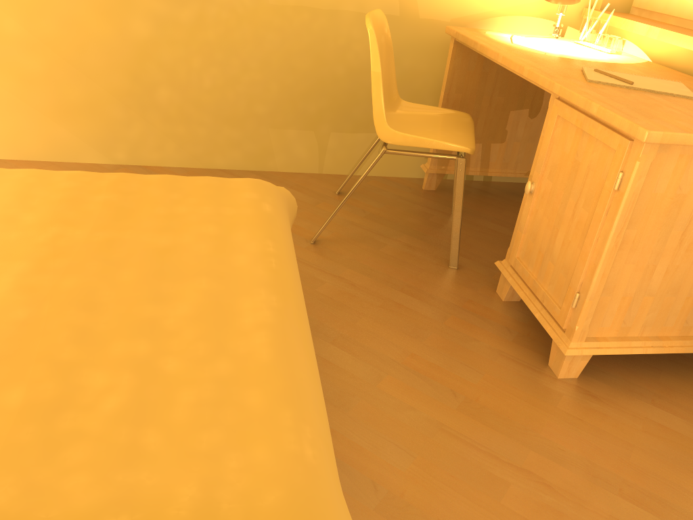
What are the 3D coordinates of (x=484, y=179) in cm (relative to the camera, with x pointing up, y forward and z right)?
(40, 301, 69)

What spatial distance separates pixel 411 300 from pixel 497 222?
2.70 ft

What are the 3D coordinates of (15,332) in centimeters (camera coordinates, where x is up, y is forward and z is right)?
(-11, 93, -51)

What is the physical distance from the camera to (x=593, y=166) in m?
1.53

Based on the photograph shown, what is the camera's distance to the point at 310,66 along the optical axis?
2.58m

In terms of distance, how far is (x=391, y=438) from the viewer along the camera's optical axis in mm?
1406

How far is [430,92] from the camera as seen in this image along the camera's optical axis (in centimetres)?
273

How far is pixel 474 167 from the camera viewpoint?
2.78 m

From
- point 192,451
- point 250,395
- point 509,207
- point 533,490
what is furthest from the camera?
point 509,207

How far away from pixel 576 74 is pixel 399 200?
1006 mm

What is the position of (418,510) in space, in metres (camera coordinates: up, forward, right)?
(-0.52, 1.24, 0.15)

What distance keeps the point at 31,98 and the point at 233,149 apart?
0.84m

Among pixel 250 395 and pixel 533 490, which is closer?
pixel 250 395

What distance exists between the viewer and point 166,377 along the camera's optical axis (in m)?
0.88

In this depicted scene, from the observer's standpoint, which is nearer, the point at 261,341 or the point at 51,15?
the point at 261,341

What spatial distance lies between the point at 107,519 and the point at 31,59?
226cm

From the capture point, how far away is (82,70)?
2433mm

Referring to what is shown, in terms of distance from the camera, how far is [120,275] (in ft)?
3.62

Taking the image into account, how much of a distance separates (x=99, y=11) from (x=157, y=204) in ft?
4.55

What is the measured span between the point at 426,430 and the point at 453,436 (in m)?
0.07

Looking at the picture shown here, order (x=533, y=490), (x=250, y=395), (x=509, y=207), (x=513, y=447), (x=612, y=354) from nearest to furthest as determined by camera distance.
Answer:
1. (x=250, y=395)
2. (x=533, y=490)
3. (x=513, y=447)
4. (x=612, y=354)
5. (x=509, y=207)

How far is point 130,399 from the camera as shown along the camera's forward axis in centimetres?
83

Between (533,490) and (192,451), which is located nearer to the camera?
(192,451)
